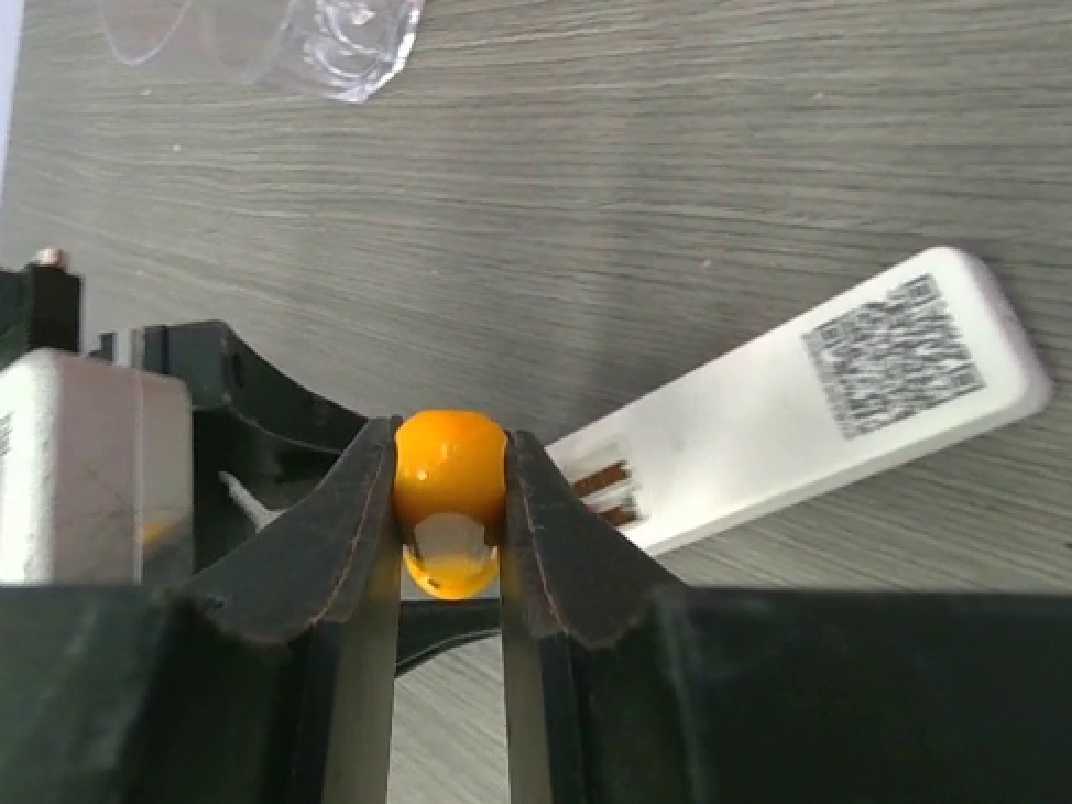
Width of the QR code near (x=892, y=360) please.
It's about 2.7cm across.
